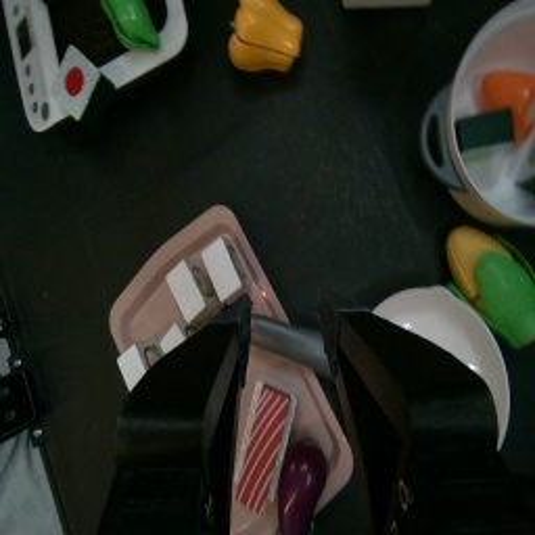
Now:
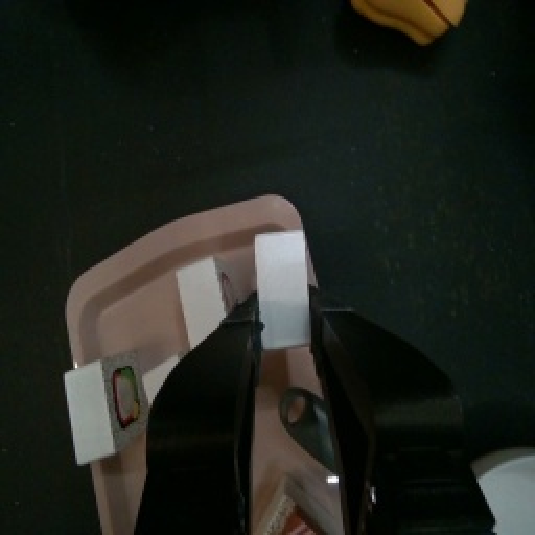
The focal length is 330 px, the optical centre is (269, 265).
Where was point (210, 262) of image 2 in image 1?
[183, 263]
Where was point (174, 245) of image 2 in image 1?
[164, 261]
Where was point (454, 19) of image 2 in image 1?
[295, 53]
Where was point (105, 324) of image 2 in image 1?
[134, 328]
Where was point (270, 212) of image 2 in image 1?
[216, 216]
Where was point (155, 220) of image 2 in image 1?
[150, 251]
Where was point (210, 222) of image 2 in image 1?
[181, 238]
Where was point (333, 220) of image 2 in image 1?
[257, 205]
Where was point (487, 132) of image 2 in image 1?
[342, 107]
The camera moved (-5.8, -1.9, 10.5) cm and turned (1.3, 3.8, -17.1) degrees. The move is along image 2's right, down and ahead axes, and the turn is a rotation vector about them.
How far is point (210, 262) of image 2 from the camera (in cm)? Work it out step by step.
Same point in image 1: (183, 263)
Lens distortion: small
With the camera's turn undone = (183, 263) rotated by (-1.3, -3.8, 17.1) degrees = (163, 241)
Shift in x = 163 - 210 = -47 px
Pixels from centre = 163 - 269 = -106 px
Depth = (focal length * move right - pixels from centre * move ahead) / shift = (330 * (-5.8) - (-106) * 10.5) / (-47) = (-1914 - (-1113)) / (-47) = -801 / (-47) = 17.0 cm
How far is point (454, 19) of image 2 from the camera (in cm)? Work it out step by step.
Same point in image 1: (295, 53)
Lens distortion: small, but non-square pixels can throw off triangulation
Depth by eye ≈ 17.6 cm
